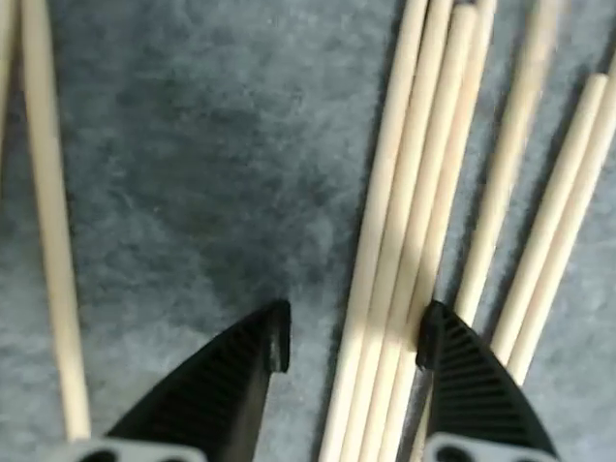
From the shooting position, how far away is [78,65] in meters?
0.10

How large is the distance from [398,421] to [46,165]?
11.3 centimetres

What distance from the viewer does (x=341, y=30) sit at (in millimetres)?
107

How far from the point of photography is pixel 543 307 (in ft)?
0.40

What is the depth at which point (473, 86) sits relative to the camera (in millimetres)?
106

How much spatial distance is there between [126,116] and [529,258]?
11.1cm

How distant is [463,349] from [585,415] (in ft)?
0.21

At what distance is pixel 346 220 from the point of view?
115mm

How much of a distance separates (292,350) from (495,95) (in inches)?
3.39

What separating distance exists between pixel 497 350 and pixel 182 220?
94 millimetres

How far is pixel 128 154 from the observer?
10.8cm

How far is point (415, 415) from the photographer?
127mm

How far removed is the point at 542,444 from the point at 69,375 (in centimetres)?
10.9

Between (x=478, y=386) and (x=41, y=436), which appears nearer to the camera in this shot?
(x=478, y=386)

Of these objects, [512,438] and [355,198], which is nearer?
[512,438]

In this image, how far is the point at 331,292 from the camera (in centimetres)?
11.8

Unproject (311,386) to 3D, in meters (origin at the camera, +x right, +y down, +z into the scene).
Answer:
(0.001, 0.044, 0.122)

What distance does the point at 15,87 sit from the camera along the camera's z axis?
103 millimetres

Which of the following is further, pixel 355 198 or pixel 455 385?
pixel 355 198

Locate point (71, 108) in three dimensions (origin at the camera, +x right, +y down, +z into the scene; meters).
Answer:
(-0.056, -0.029, 0.105)

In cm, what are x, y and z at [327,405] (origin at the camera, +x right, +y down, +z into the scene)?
(0.6, 4.9, 12.4)
